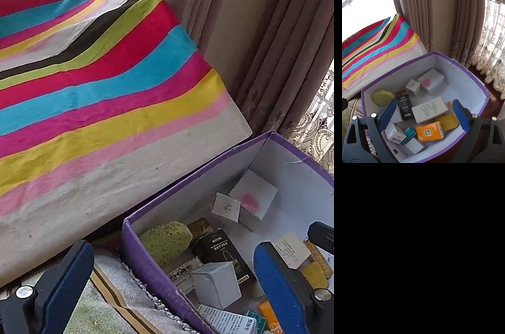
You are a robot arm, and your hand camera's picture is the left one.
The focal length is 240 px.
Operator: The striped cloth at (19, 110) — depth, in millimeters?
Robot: 278 millimeters, roughly.
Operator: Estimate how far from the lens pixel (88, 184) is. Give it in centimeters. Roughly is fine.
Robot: The camera is 22 centimeters from pixel (88, 184).
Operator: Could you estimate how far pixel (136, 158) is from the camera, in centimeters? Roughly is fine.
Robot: Around 26 centimeters.
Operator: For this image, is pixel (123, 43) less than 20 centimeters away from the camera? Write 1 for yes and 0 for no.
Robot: 0
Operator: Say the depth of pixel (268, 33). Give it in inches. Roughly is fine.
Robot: Depth: 31 inches.
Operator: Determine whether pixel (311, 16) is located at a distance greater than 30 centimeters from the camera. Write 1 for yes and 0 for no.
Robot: 1
